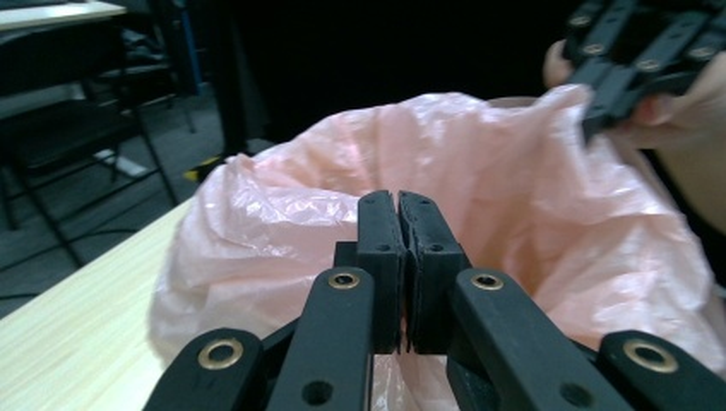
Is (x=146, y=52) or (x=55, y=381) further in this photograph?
(x=146, y=52)

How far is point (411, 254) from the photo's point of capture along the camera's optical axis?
0.084 m

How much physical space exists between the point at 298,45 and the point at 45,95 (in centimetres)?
107.5

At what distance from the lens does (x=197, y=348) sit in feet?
0.193

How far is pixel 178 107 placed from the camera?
248.3 centimetres

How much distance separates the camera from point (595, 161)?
165mm

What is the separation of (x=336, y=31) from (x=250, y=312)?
1373mm

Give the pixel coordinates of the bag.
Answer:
[533, 196]

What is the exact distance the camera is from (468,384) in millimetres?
72

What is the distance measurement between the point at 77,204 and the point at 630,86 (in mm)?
1975

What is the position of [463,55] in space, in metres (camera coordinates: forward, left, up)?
(1.162, -0.315, 0.471)

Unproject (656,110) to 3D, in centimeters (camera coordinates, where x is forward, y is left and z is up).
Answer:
(19.2, -15.3, 5.0)

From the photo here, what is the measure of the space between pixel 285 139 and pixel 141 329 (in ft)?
4.704

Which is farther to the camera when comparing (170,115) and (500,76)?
(170,115)

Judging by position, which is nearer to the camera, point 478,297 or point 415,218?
point 478,297

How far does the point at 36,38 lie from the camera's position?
996 millimetres

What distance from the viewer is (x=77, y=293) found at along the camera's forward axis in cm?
48.5

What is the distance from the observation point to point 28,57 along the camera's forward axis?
1.015 meters
